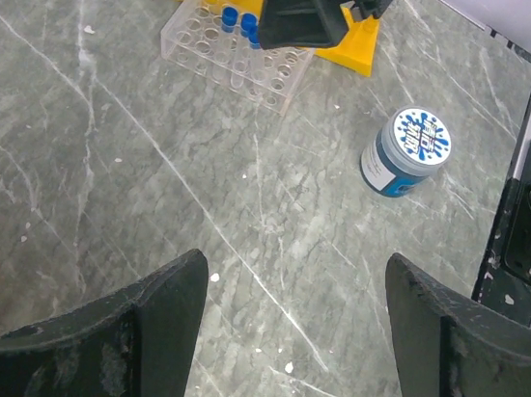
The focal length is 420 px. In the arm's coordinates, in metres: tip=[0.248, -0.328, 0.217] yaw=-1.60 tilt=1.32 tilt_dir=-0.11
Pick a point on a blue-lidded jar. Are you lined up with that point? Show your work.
Blue-lidded jar: pixel (405, 154)
Spot straight below the gripper: (230, 335)
Gap right in the image ≈ 0.131 m
Gap up in the image ≈ 0.149 m
Image right, in the arm's axes = (cos(yaw), sin(yaw)) = (cos(-1.60), sin(-1.60)) = (-0.029, -1.000)
Image up, in the arm's axes = (-sin(yaw), cos(yaw)) = (1.000, -0.029)
Move = gap right · image right + gap up · image up = 0.131 · (-0.029, -1.000) + 0.149 · (1.000, -0.029) = (0.145, -0.135) m
Goal = tip + move = (0.248, -0.328) + (0.145, -0.135) = (0.393, -0.463) m
Length of the move = √(0.145² + (-0.135)²) = 0.198 m
Lined up (within 0.02 m)? 0.198 ≥ 0.02, so no
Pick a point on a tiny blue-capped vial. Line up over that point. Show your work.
Tiny blue-capped vial: pixel (230, 13)
Spot straight below the gripper: (230, 335)
Gap right in the image ≈ -0.032 m
Gap up in the image ≈ 0.241 m
Image right, in the arm's axes = (cos(yaw), sin(yaw)) = (cos(-1.60), sin(-1.60)) = (-0.029, -1.000)
Image up, in the arm's axes = (-sin(yaw), cos(yaw)) = (1.000, -0.029)
Move = gap right · image right + gap up · image up = -0.032 · (-0.029, -1.000) + 0.241 · (1.000, -0.029) = (0.242, 0.025) m
Goal = tip + move = (0.248, -0.328) + (0.242, 0.025) = (0.490, -0.303) m
Length of the move = √(0.242² + 0.025²) = 0.243 m
Lined up before the move (within 0.02 m)? 0.243 ≥ 0.02, so no
